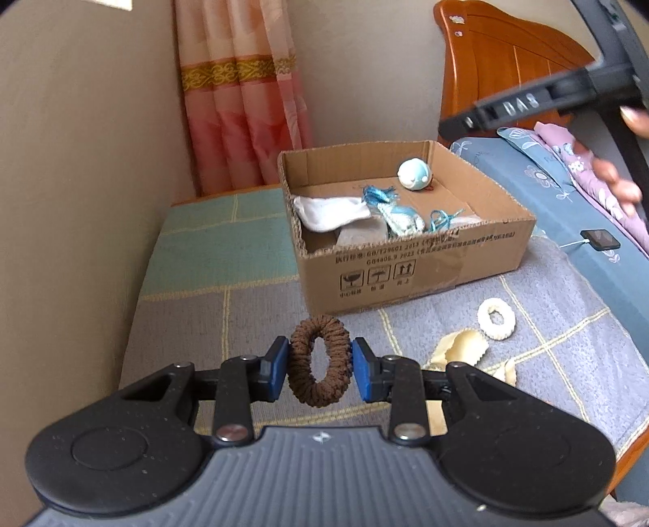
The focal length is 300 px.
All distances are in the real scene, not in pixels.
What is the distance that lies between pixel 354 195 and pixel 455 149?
2.837ft

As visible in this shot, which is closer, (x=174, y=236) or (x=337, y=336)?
(x=337, y=336)

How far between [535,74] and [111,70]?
61.35 inches

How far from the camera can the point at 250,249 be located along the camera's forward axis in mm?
362

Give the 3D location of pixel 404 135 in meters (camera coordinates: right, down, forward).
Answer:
(0.369, -0.606, 1.204)

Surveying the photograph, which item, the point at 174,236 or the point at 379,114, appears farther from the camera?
the point at 379,114

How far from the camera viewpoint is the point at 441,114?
3.476ft

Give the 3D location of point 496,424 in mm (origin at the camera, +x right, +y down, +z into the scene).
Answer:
(41, 36, 56)

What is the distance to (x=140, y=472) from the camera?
4.2 cm

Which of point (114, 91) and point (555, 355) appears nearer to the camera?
point (555, 355)

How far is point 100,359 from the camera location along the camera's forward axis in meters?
0.222

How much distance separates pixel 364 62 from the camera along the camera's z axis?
3.157 feet

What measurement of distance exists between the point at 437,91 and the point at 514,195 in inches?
24.93

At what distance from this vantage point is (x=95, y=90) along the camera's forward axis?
230 millimetres

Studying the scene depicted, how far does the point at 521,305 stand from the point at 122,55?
619 mm

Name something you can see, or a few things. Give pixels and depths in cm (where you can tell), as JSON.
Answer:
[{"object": "brown scrunchie", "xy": [319, 361]}, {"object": "box", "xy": [406, 260], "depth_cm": 25.3}, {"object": "grey blanket", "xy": [252, 324], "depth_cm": 28.0}]

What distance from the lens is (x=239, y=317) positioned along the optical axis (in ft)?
0.942

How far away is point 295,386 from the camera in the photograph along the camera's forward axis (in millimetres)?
139
